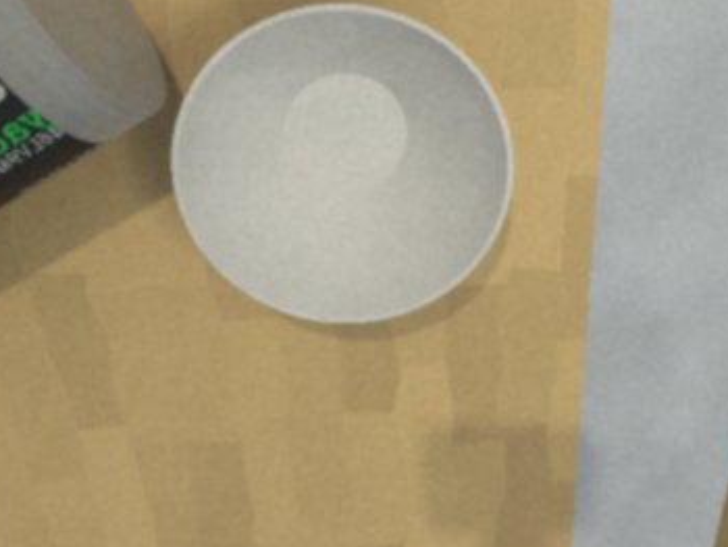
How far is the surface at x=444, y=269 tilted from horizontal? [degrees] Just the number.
60

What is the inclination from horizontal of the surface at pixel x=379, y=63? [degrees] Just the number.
50

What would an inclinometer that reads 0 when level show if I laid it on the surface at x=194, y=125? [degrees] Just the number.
60

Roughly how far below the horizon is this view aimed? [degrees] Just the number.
62

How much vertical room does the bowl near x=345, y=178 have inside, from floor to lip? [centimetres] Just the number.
3.5

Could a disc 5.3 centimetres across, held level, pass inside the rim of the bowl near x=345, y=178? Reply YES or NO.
YES

